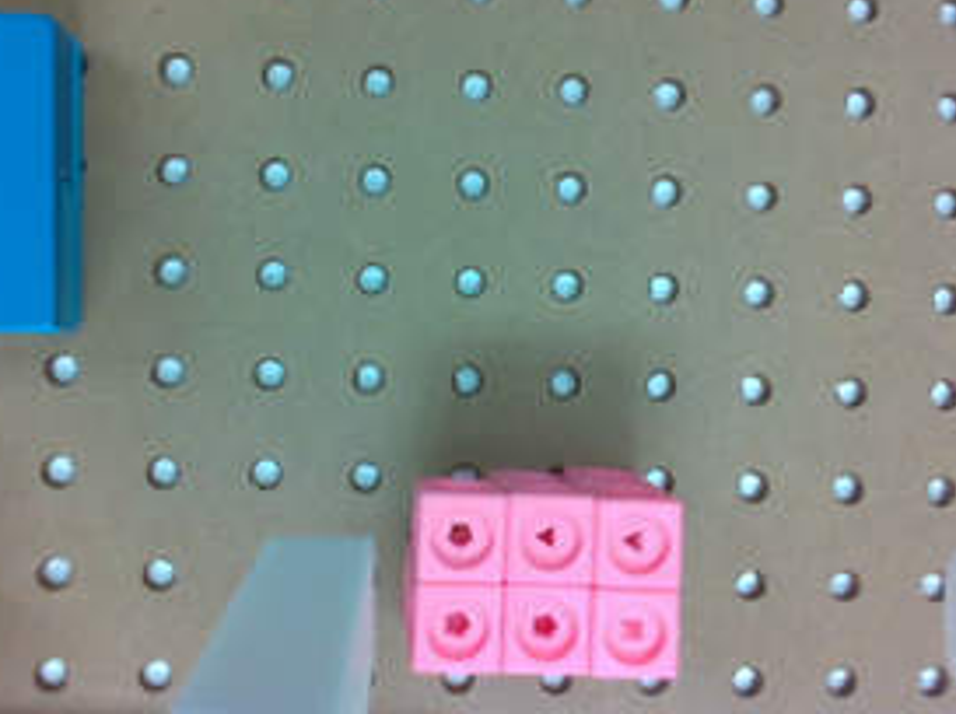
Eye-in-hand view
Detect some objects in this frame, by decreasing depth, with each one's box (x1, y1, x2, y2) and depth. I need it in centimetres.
pink cube block: [592, 588, 679, 679], 24.5 cm
pink cube block: [501, 584, 592, 676], 24.3 cm
pink cube block: [413, 480, 508, 584], 24.2 cm
pink cube block: [406, 584, 504, 676], 24.2 cm
pink cube block: [595, 486, 683, 588], 24.1 cm
pink cube block: [504, 480, 595, 584], 24.0 cm

